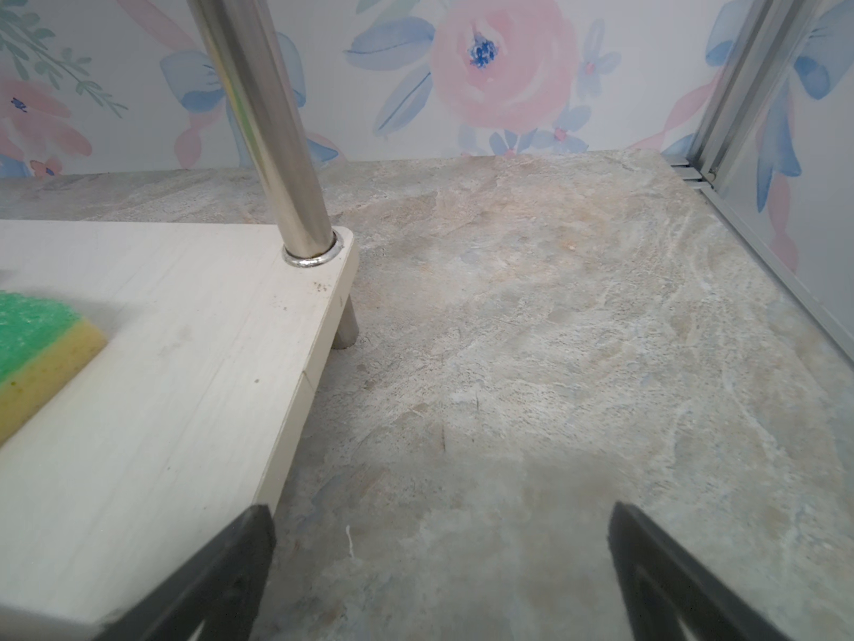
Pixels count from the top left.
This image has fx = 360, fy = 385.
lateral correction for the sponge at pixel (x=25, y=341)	Left.
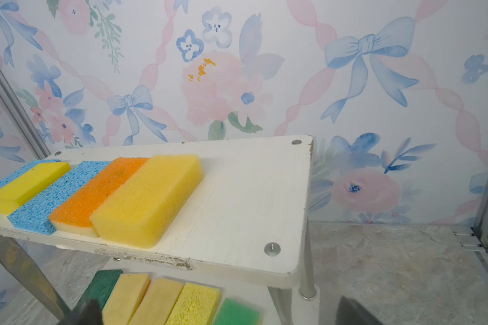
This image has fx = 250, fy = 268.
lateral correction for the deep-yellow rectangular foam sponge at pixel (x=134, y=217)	Left.
